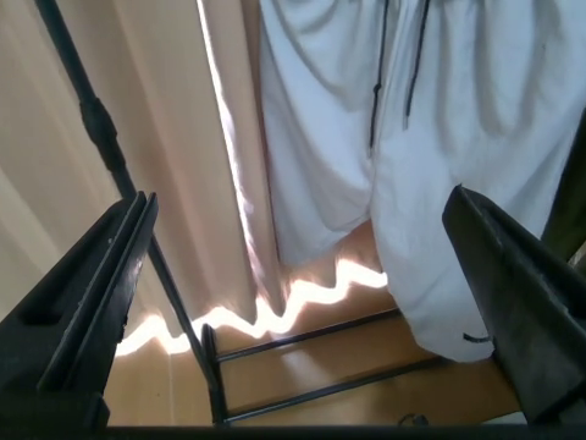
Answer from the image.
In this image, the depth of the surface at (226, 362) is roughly 40.4 inches.
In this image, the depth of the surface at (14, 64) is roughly 20.3 inches.
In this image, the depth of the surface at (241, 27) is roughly 20.6 inches.
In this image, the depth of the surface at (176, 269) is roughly 36.0 inches.
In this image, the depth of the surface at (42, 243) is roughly 29.2 inches.
